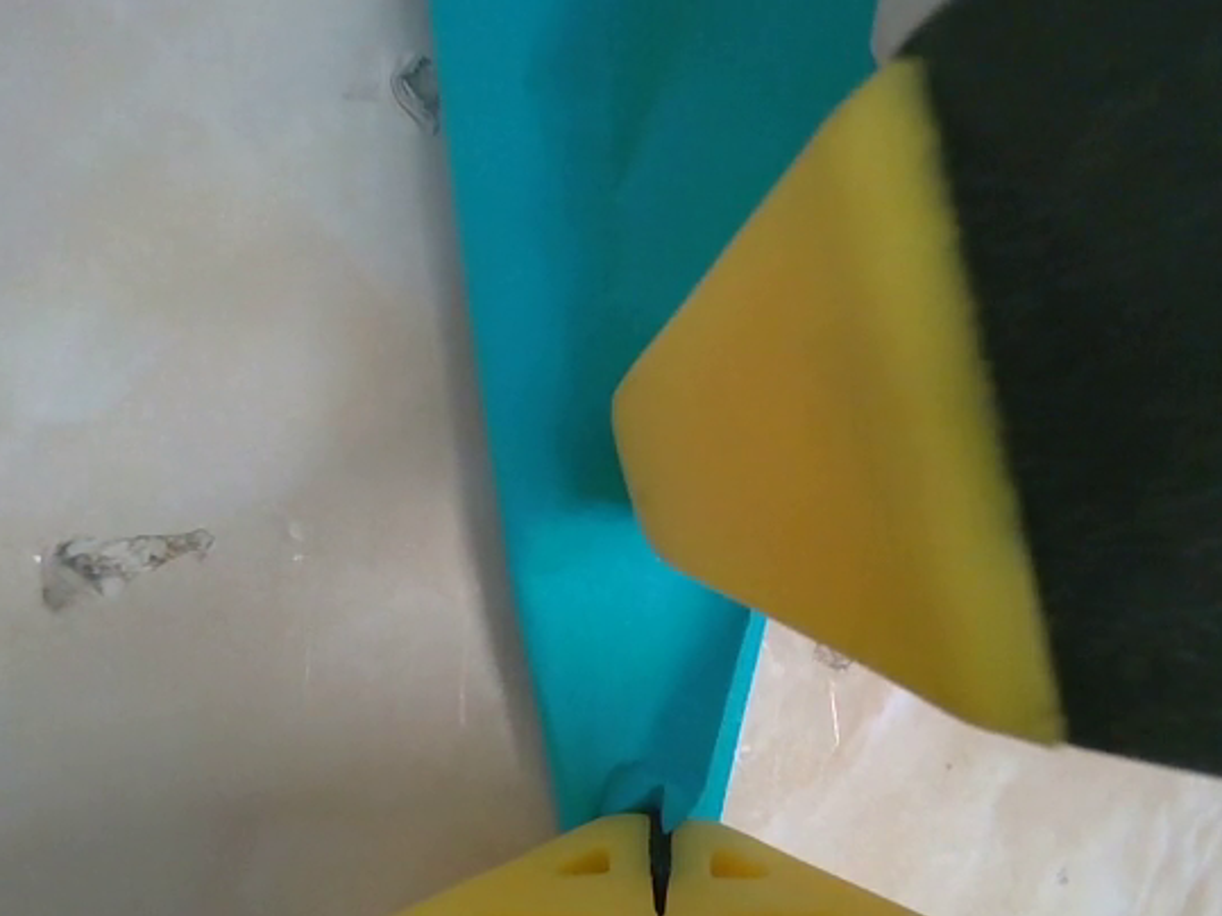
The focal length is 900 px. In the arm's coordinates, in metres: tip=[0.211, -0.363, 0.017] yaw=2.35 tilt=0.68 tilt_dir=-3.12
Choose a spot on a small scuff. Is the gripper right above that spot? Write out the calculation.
Small scuff: at (82, 567)
Going straight down, the gripper lands at: (642, 856)
Offset right in the image ≈ -0.053 m
Offset up in the image ≈ 0.031 m
Image right, in the arm's axes = (cos(yaw), sin(yaw)) = (cos(2.35), sin(2.35)) = (-0.703, 0.711)
Image up, in the arm's axes = (-sin(yaw), cos(yaw)) = (-0.711, -0.703)
Move = offset right × image right + offset up × image up = -0.053 × (-0.703, 0.711) + 0.031 × (-0.711, -0.703) = (0.015, -0.059) m
New position = tip + move = (0.211, -0.363) + (0.015, -0.059) = (0.226, -0.422) m
Length of the move = √(0.015² + (-0.059)²) = 0.061 m
Lined up (within 0.02 m)? 0.061 ≥ 0.02, so no
